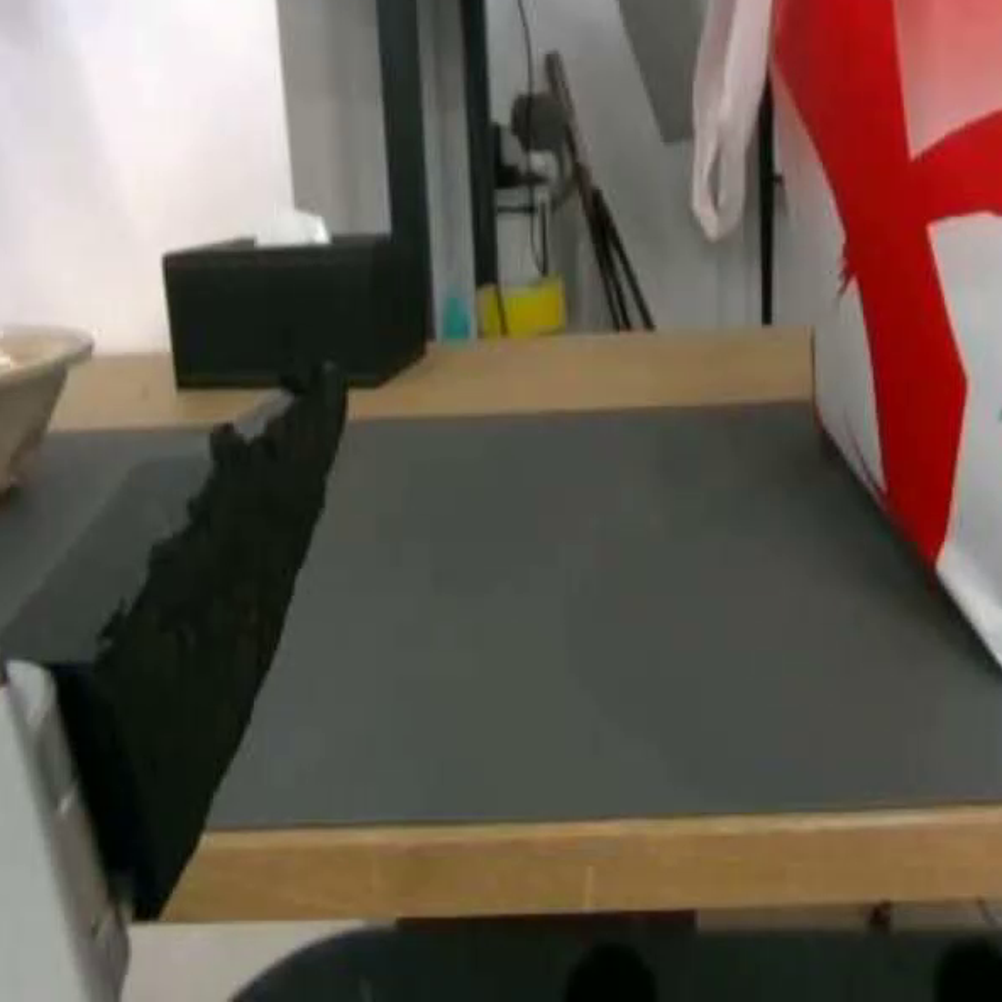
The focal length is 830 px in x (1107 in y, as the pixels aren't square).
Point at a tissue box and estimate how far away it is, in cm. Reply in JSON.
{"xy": [261, 313], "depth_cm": 71.7}
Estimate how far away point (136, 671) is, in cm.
7.3
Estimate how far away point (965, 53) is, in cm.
29.5
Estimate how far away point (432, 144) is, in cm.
107.7
